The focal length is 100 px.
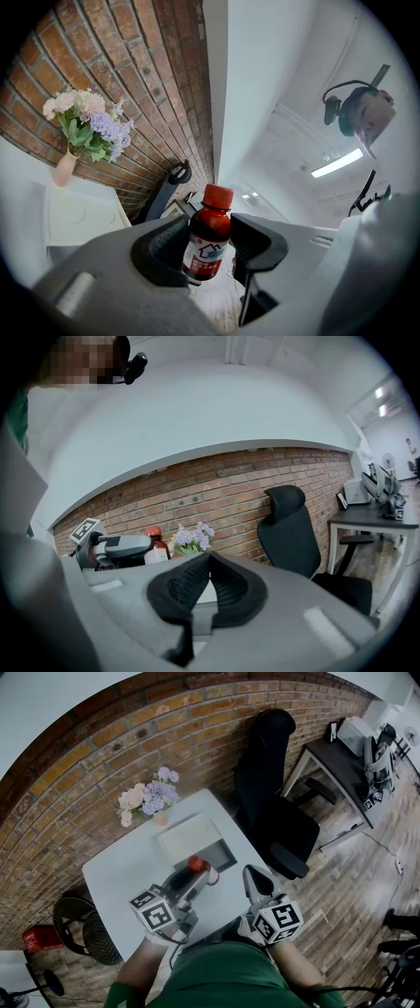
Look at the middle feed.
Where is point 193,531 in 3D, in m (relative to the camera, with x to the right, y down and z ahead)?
(-0.080, 0.130, 0.454)

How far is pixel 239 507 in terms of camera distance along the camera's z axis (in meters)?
0.574

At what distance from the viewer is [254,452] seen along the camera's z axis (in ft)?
1.969

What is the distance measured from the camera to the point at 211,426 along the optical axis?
459mm

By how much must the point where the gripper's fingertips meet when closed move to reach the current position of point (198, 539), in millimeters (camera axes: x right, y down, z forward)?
(-46, 107, 322)

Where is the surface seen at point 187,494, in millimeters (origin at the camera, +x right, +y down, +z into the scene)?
(-135, -58, 572)

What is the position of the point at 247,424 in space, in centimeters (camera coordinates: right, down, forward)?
(21.4, -45.7, 46.6)

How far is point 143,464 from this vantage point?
0.439 m

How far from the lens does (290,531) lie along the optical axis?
0.439 m

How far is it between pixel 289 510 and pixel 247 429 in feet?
1.690

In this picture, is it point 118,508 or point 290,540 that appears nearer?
point 290,540

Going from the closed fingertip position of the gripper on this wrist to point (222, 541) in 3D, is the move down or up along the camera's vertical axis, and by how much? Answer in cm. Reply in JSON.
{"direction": "down", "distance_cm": 17.1}

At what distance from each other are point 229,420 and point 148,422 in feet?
1.670

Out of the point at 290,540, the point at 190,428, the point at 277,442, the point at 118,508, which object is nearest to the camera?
the point at 290,540

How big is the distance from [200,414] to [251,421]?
0.311 meters

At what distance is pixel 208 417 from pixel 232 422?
0.444 ft

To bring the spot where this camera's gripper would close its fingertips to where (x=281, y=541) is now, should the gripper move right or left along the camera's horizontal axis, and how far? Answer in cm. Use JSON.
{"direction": "right", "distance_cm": 34.9}

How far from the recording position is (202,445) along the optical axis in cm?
44.8

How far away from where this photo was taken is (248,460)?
0.595 metres

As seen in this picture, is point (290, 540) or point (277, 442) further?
point (277, 442)

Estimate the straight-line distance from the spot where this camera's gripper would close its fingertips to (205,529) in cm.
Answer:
40.2

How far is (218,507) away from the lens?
572 millimetres

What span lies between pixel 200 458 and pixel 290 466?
66.6cm

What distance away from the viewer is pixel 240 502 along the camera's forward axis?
1.891ft

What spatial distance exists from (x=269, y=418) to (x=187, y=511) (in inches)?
31.94

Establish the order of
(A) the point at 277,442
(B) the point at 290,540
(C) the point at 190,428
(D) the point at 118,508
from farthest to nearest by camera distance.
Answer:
(D) the point at 118,508
(A) the point at 277,442
(C) the point at 190,428
(B) the point at 290,540
